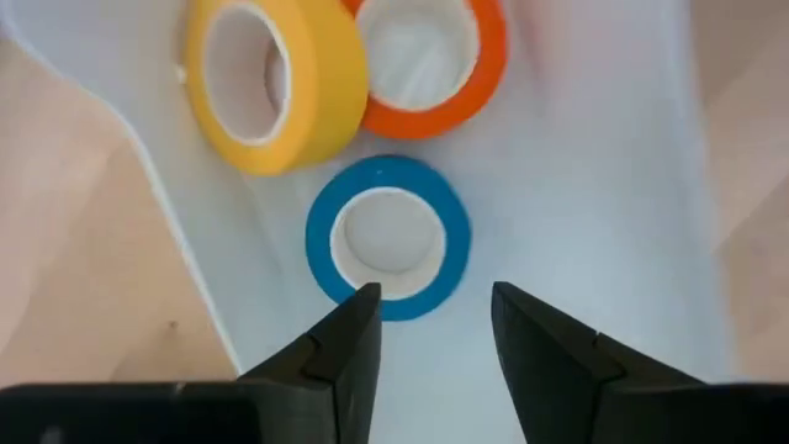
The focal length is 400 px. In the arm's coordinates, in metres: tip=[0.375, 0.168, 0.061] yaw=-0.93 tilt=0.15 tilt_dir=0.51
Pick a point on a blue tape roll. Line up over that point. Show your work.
Blue tape roll: pixel (388, 237)
Where the gripper would land: (420, 246)
Offset right in the image ~ -0.013 m
Offset up in the image ~ 0.003 m
Image right, in the arm's axes = (cos(yaw), sin(yaw)) = (cos(-0.93), sin(-0.93)) = (0.598, -0.802)
Image up, in the arm's axes = (-sin(yaw), cos(yaw)) = (0.802, 0.598)
Move = offset right * image right + offset up * image up = -0.013 * (0.598, -0.802) + 0.003 * (0.802, 0.598) = (-0.005, 0.012) m
New position = tip + move = (0.375, 0.168) + (-0.005, 0.012) = (0.370, 0.180) m
Distance to move = sqrt((-0.005)**2 + 0.012**2) = 0.013 m
Lined up before moving (within 0.02 m)? 0.013 < 0.02, so yes
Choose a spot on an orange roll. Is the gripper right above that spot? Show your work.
Orange roll: pixel (424, 62)
Where the gripper would land: (420, 246)
Offset right in the image ~ 0.001 m
Offset up in the image ~ 0.068 m
Image right, in the arm's axes = (cos(yaw), sin(yaw)) = (cos(-0.93), sin(-0.93)) = (0.598, -0.802)
Image up, in the arm's axes = (-sin(yaw), cos(yaw)) = (0.802, 0.598)
Move = offset right * image right + offset up * image up = 0.001 * (0.598, -0.802) + 0.068 * (0.802, 0.598) = (0.055, 0.040) m
New position = tip + move = (0.375, 0.168) + (0.055, 0.040) = (0.430, 0.208) m
Distance to move = sqrt(0.055**2 + 0.040**2) = 0.068 m
Lined up (within 0.02 m)? 0.068 >= 0.02, so no
